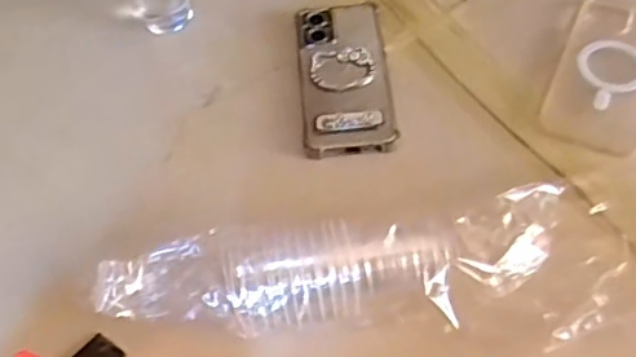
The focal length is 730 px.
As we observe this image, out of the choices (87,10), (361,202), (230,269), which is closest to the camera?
(230,269)

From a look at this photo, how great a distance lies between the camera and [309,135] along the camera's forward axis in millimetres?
585

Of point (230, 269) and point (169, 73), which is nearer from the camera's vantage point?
point (230, 269)

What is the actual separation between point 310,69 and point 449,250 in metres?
0.22

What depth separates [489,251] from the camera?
0.49 metres

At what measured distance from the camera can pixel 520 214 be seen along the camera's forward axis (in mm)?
520

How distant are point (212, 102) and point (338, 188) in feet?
0.46

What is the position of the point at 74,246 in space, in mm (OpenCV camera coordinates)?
(-182, 51, 547)

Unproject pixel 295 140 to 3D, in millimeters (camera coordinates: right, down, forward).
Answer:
(-18, -31, 586)

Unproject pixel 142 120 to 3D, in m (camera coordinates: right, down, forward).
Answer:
(-0.148, -0.049, 0.614)

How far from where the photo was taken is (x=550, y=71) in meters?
0.61

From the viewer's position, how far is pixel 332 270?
466mm

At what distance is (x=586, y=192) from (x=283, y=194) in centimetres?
22.7

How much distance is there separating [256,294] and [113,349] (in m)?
0.12

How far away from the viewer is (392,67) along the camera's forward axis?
0.62 m

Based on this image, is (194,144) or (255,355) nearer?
(255,355)

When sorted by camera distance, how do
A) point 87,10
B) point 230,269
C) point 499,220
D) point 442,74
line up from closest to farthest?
point 230,269, point 499,220, point 442,74, point 87,10

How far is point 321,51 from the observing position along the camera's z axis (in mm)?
630

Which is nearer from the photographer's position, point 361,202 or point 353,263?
point 353,263

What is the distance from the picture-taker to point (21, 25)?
2.274 ft

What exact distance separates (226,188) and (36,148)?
0.17 metres

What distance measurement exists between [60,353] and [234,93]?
0.831 feet

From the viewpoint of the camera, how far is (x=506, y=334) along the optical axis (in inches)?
18.55
